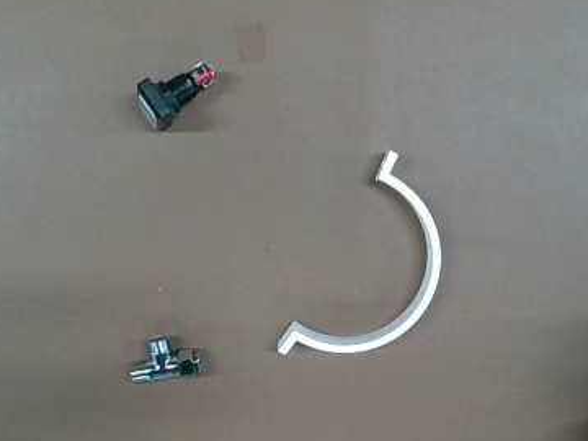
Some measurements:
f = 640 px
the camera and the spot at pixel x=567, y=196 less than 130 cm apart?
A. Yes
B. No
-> A
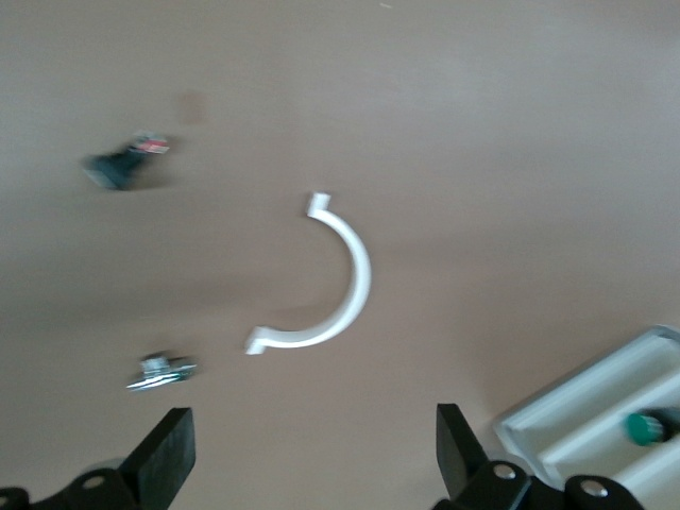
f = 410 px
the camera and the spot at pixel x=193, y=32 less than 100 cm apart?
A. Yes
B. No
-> A
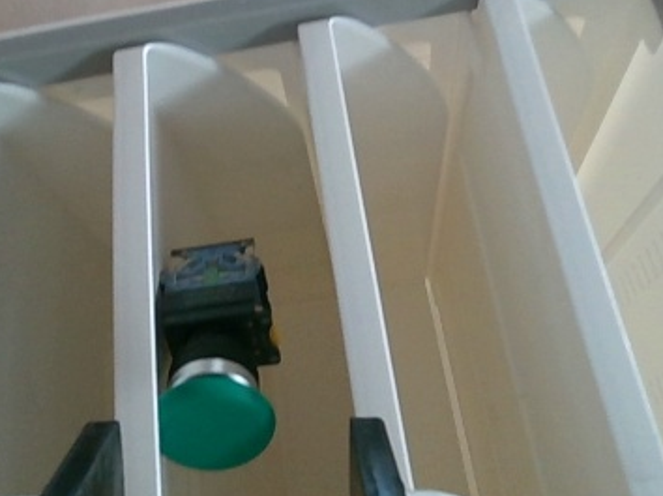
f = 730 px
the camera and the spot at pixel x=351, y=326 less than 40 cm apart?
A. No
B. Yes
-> B
